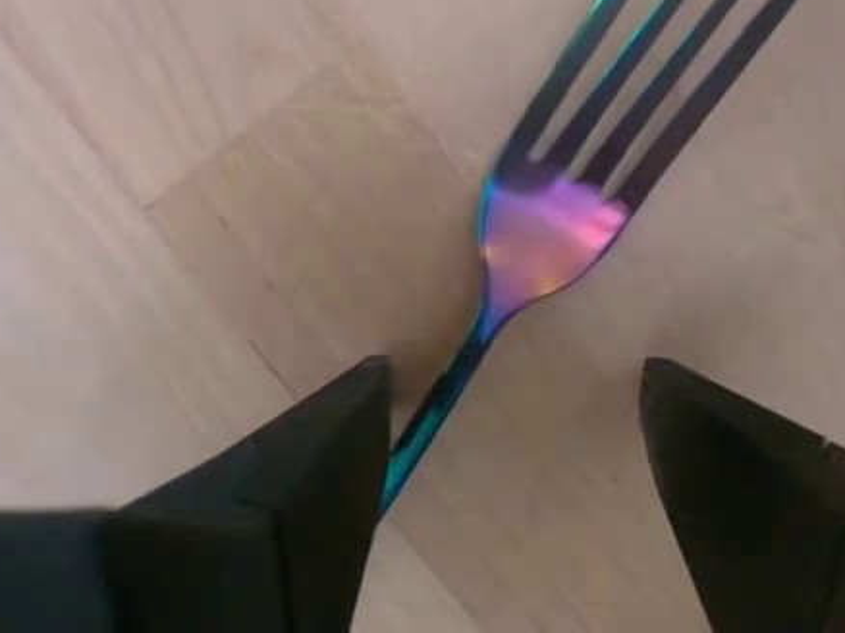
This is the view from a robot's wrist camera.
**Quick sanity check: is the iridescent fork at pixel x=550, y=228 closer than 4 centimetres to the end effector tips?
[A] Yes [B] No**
A

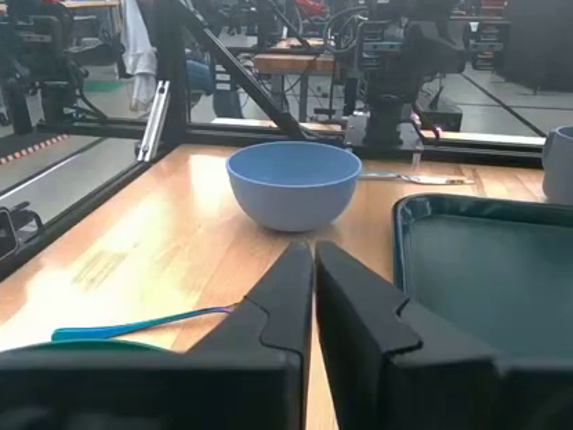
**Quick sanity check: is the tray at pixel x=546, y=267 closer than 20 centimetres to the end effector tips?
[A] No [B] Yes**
A

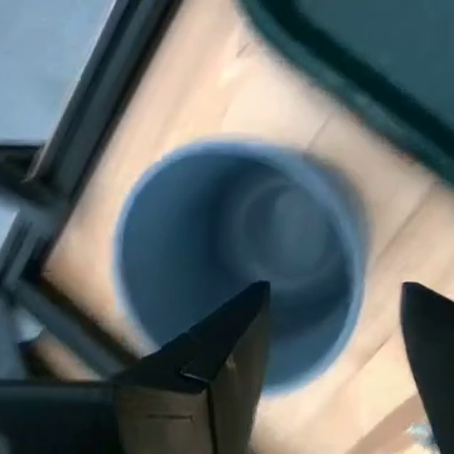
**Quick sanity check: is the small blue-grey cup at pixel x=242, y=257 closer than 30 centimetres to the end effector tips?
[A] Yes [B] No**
A

